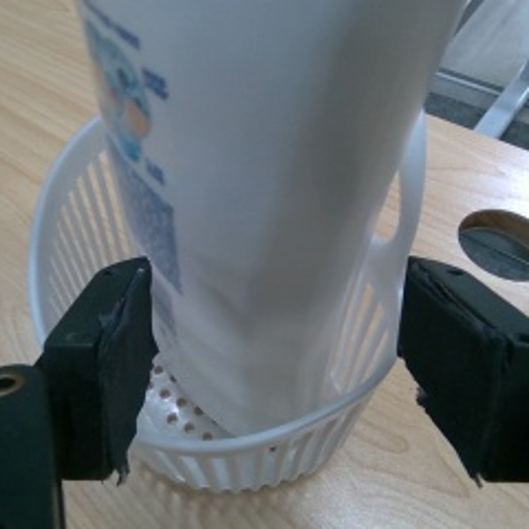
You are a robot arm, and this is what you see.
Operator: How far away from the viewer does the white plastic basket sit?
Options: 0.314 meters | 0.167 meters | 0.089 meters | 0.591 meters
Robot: 0.167 meters
